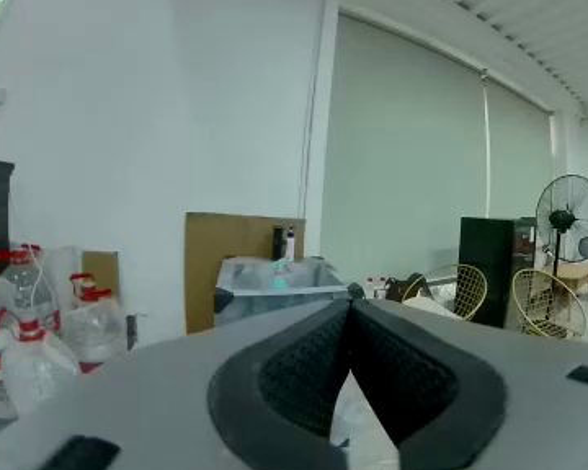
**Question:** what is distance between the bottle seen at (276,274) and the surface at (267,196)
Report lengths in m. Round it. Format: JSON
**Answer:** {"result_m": 0.5}

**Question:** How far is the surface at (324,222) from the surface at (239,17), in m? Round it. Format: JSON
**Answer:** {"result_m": 1.4}

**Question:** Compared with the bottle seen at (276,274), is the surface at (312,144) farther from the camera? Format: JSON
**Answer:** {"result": true}

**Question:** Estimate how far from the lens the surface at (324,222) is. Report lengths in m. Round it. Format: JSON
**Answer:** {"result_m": 1.6}

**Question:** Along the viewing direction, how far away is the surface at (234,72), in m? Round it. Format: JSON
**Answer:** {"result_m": 1.2}

